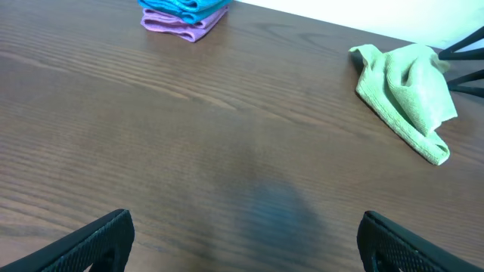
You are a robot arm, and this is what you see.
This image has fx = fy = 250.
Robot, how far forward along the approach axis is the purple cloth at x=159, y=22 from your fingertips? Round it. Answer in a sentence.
Along the tool axis, the purple cloth at x=159, y=22 sits beyond the tool tip by 38 cm.

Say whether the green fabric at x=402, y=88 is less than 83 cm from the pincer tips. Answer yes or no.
yes

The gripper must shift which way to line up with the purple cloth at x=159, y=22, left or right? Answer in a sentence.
Aligning the TCP with the purple cloth at x=159, y=22 requires a shift to the left.

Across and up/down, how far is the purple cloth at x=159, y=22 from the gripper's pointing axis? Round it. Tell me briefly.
Shift 14 cm to the left and 6 cm up.

